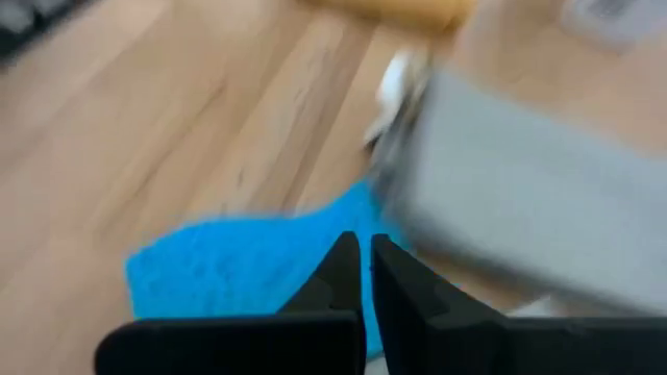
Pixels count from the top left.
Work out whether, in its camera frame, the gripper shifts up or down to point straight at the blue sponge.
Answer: Down.
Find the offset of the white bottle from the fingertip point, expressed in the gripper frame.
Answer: 209 millimeters right; 88 millimeters up; 199 millimeters forward.
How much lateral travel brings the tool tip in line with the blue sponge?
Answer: 54 millimeters left.
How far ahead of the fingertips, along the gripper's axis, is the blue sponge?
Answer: 23 millimeters.
